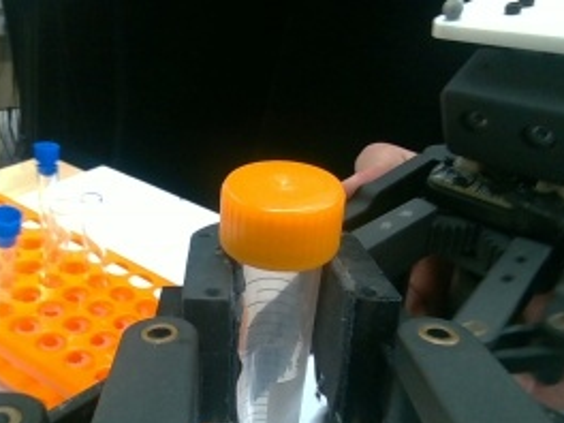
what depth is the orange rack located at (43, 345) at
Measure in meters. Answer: Roughly 0.283 m.
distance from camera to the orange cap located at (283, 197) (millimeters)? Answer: 81 mm from the camera.
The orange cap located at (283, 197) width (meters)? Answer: 0.022 m
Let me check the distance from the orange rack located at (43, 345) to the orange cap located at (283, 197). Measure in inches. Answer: About 9.6 in apart.
